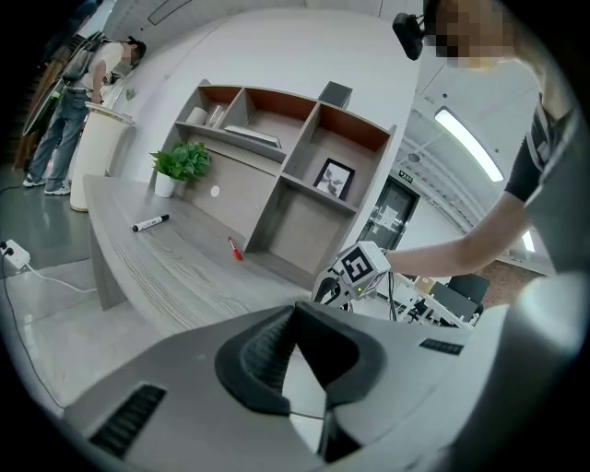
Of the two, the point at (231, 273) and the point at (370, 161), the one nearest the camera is the point at (231, 273).
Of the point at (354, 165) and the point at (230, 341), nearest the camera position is the point at (230, 341).
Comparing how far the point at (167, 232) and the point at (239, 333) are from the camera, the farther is the point at (167, 232).
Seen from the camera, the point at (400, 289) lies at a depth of 273.3 centimetres.
